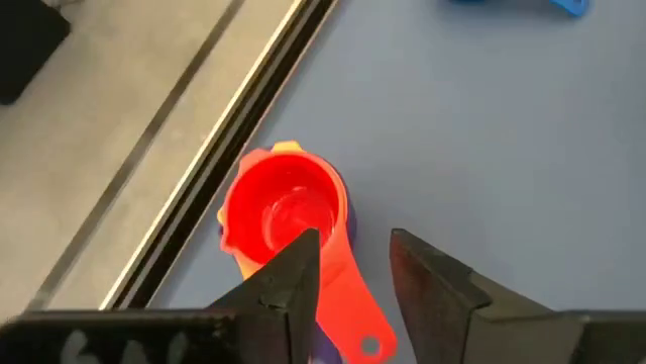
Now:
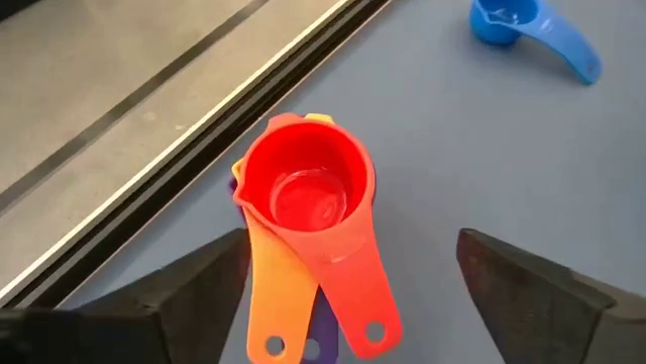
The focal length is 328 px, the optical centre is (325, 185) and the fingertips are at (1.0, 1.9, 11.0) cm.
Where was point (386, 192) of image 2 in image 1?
[378, 193]
